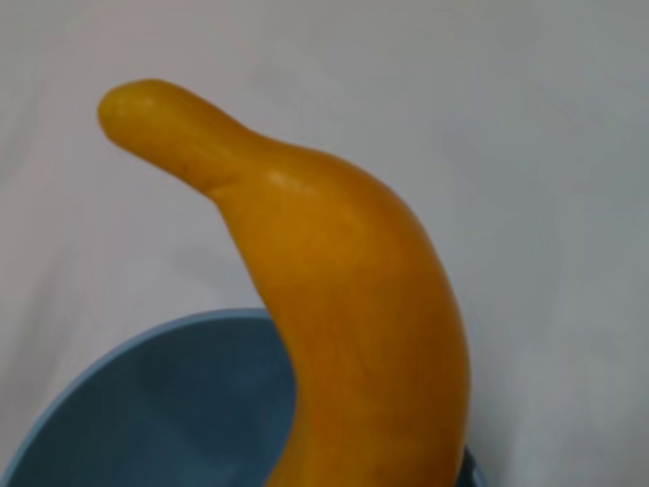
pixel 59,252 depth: 314 millimeters
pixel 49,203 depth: 330 millimeters
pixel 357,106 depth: 293 millimeters
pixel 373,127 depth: 286 millimeters
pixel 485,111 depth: 271 millimeters
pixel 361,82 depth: 298 millimeters
